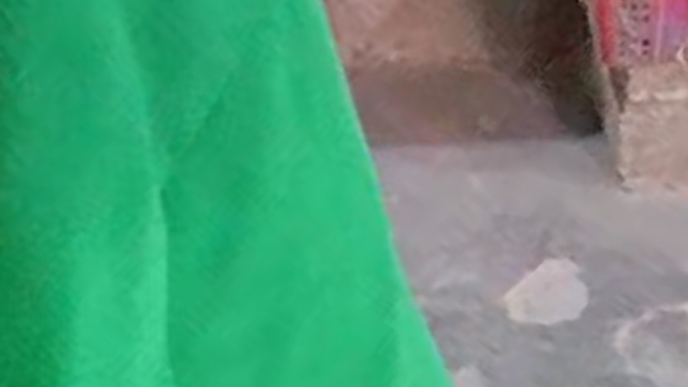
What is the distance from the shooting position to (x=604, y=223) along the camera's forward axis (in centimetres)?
134.5

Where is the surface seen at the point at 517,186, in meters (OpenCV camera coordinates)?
(0.246, -0.010, 1.448)

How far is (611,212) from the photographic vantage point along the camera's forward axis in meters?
1.36

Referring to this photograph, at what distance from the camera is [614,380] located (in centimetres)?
109.9

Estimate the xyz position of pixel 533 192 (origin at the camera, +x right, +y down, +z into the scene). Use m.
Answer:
(0.264, -0.002, 1.428)

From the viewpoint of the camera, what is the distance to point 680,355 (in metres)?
1.11

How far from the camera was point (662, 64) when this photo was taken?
4.258 feet

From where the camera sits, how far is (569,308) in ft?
4.02

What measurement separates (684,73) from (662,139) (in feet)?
0.34

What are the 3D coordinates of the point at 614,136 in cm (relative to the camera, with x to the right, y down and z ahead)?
(37.1, -7.7, 139.4)

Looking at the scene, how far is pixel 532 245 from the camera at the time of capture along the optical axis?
1346 mm

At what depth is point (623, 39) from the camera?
1303 mm

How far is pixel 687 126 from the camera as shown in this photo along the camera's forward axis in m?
1.33
